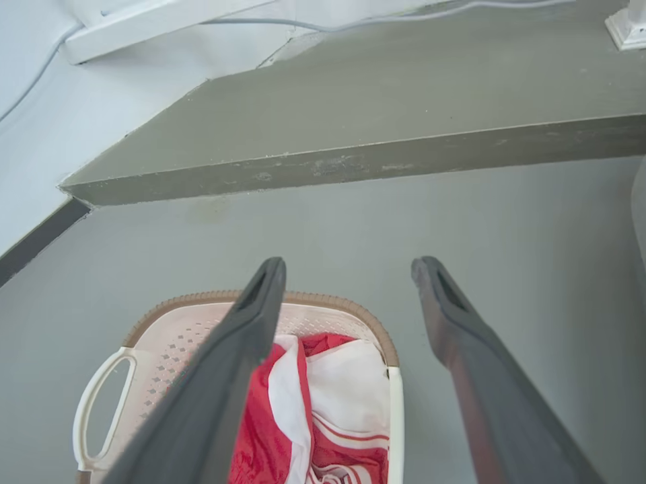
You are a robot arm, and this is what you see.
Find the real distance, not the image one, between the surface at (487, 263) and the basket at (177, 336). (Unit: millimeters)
Approx. 380 mm.

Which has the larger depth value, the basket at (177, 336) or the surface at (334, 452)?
The basket at (177, 336).

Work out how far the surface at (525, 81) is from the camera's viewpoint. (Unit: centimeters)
Approx. 43.1 cm.

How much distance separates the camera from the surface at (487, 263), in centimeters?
Approx. 40.4 cm.

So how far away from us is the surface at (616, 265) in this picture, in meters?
Approx. 0.352 m.

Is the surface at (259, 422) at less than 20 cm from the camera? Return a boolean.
False

